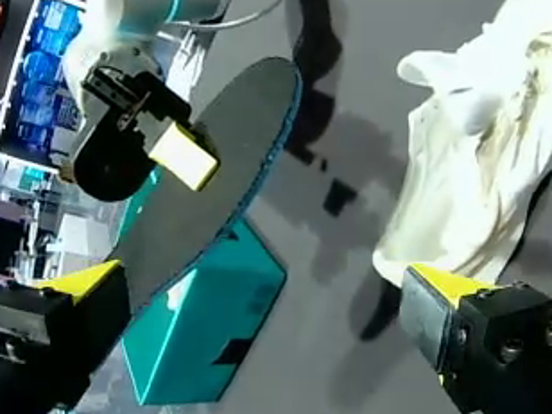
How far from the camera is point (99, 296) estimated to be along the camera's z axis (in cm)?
8.9

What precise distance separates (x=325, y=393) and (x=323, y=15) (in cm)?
55.6

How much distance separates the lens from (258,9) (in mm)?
741

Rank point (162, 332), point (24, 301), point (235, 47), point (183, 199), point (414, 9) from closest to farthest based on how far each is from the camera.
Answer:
point (24, 301)
point (183, 199)
point (414, 9)
point (162, 332)
point (235, 47)

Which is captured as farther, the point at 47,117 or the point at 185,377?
the point at 47,117

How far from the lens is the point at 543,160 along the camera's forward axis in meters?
0.231

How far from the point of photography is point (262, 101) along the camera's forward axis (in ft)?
0.683

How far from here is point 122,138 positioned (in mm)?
285

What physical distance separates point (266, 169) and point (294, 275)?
0.347 metres

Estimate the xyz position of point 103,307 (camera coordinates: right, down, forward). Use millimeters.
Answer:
(-44, 28, 90)

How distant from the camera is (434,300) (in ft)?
0.300

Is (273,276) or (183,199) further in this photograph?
(273,276)

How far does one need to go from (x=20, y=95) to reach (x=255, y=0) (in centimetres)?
583.6

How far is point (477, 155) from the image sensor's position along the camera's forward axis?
0.707ft

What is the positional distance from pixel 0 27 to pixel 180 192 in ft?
21.062

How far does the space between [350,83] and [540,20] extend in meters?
0.294

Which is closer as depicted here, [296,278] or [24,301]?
[24,301]

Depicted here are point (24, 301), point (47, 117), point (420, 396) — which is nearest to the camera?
point (24, 301)

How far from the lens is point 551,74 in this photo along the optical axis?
218 mm

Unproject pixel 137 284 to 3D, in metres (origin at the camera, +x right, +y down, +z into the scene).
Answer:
(-0.081, 0.048, 0.211)

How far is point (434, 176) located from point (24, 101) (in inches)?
251.49

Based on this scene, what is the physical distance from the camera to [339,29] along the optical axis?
0.517 m

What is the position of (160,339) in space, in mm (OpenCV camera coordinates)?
(-218, 262, 679)
